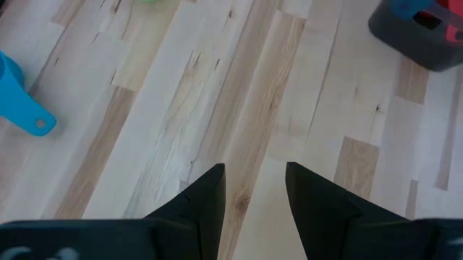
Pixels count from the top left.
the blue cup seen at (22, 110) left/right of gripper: left
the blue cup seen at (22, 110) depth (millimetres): 257
